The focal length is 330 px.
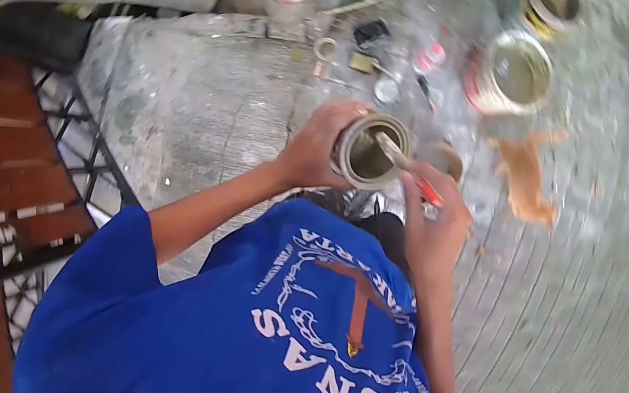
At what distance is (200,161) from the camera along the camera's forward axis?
58.91 inches

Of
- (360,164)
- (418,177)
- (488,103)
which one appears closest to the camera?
(418,177)

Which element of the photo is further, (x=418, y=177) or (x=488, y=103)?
(x=488, y=103)

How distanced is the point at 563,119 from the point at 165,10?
2278 millimetres

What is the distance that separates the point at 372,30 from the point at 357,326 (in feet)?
4.84

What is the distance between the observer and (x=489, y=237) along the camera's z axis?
5.043 ft

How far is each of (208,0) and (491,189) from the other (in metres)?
1.75

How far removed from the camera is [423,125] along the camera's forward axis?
148.4 centimetres

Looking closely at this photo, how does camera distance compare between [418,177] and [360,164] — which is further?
[360,164]

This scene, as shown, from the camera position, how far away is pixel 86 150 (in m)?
1.29

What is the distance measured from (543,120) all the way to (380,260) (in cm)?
151.6

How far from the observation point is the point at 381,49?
56.80 inches

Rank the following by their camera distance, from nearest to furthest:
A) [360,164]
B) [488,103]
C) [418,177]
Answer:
[418,177], [360,164], [488,103]

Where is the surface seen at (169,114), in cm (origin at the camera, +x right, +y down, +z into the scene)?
(-70.3, -37.5, 146.0)

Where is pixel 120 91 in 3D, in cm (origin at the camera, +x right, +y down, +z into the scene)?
(-96.2, -48.1, 137.4)

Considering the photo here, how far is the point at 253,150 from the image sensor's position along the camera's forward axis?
1.51m

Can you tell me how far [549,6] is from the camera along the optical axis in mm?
1046

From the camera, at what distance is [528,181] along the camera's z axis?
1.18 metres

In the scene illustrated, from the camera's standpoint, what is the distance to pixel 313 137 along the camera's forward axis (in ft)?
1.36

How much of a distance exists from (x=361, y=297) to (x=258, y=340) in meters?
0.16

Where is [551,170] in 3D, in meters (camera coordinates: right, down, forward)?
(1.298, -0.095, 1.489)

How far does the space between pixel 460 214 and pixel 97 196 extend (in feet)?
3.98

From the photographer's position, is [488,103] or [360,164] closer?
[360,164]
